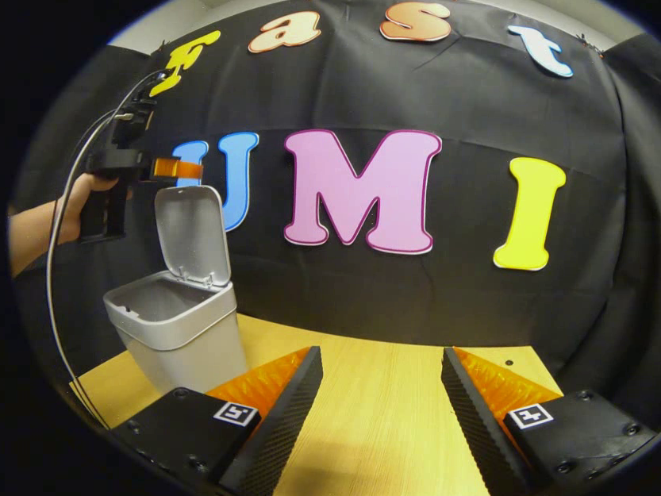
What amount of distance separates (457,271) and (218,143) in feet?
2.374

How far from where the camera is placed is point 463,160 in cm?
45.0

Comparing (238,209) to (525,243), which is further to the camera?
(238,209)

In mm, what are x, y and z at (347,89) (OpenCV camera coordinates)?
(17, -416, 478)

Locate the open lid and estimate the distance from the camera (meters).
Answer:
[193, 232], 0.416 meters

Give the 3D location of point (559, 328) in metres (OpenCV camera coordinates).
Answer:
(0.676, 0.285, 0.491)

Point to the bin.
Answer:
(178, 332)

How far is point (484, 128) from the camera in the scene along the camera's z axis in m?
0.417

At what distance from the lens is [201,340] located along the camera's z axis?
1.066 feet

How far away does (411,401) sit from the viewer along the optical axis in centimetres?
42.7

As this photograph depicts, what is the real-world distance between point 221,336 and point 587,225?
34.14 inches

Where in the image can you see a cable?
(51, 276)

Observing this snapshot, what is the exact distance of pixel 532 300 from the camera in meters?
0.496

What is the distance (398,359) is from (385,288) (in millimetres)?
224

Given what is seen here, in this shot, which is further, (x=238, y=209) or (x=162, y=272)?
(x=238, y=209)

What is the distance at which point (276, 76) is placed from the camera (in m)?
0.511

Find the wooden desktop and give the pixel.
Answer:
(381, 410)

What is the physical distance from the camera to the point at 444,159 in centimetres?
46.1

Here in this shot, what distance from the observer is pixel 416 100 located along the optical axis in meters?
0.444

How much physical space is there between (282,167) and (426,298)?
0.498 metres

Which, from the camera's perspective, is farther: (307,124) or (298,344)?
(298,344)
